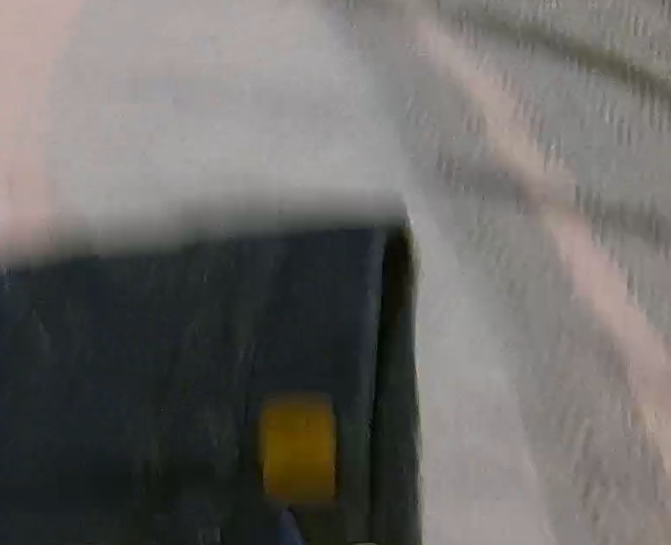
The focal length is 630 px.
- dist the spot at pixel 614,126 to the spot at pixel 523,107 (centimeters): 5.1
- dist the spot at pixel 393,66 to the spot at pixel 98,361 (centimeters): 24.8
- dist the spot at pixel 82,100 to the spot at pixel 590,342 (centimeters): 36.3
- which nearer the spot at pixel 614,126 or the spot at pixel 82,100: spot at pixel 614,126
